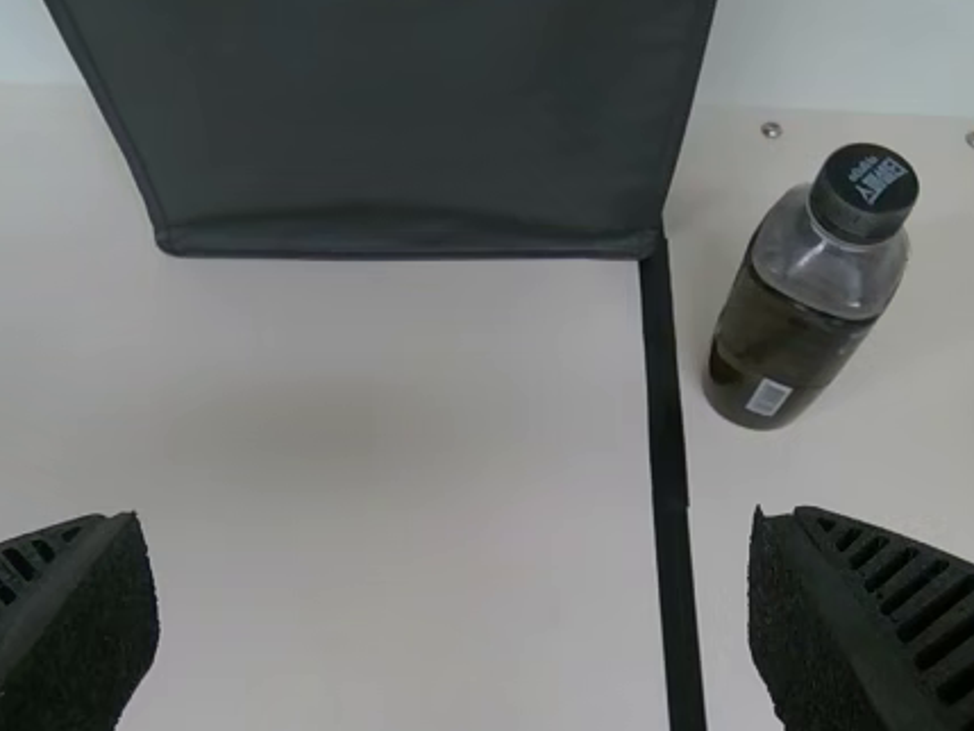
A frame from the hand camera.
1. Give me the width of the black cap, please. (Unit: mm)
38 millimeters.
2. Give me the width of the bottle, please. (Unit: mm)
63 millimeters.
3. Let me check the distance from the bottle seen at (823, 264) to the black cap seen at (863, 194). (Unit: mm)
34 millimeters.
